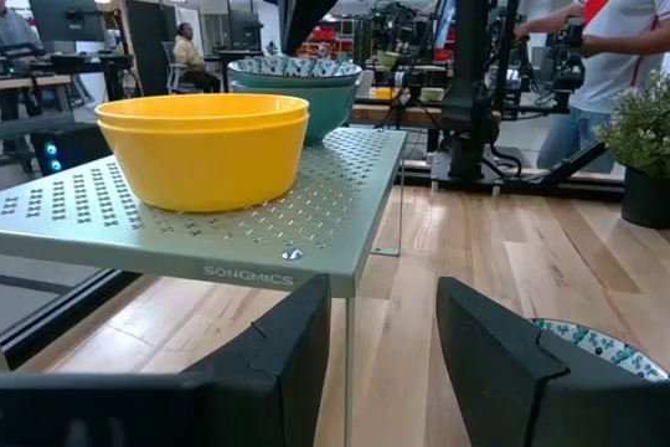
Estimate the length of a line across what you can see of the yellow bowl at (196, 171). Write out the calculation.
Actual size ≈ 9.8 cm
Opposite edges: (120, 167), (296, 163)
Size in the image = √((296 − 120)² + (167 − 163)²) = 176 px
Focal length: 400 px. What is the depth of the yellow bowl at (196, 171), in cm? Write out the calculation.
Depth = focal length × actual size ÷ size in the image = 400 × 9.8 ÷ 176 = 22.3 cm
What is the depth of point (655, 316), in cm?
39.4
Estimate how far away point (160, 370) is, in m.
0.315
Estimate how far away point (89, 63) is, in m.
3.066
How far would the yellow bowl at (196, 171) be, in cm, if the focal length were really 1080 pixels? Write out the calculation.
Depth = focal length × actual size ÷ size in the image = 1080 × 9.8 ÷ 176 = 60.1 cm
